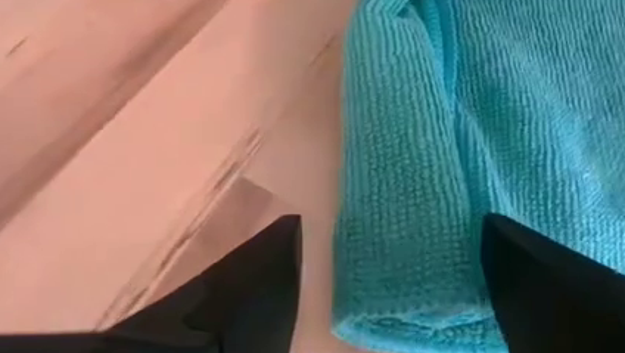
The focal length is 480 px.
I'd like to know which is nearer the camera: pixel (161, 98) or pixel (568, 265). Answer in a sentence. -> Weighing pixel (161, 98) against pixel (568, 265) for camera distance, the nearer is pixel (568, 265).
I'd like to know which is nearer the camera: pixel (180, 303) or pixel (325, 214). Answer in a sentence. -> Weighing pixel (180, 303) against pixel (325, 214) for camera distance, the nearer is pixel (180, 303).
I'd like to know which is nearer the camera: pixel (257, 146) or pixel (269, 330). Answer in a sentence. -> Weighing pixel (257, 146) against pixel (269, 330) for camera distance, the nearer is pixel (269, 330).
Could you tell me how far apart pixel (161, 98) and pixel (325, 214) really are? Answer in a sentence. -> The real-world distance between pixel (161, 98) and pixel (325, 214) is approximately 6.3 centimetres.
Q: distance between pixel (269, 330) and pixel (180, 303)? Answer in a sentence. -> Going straight from pixel (269, 330) to pixel (180, 303) covers 1.8 centimetres.
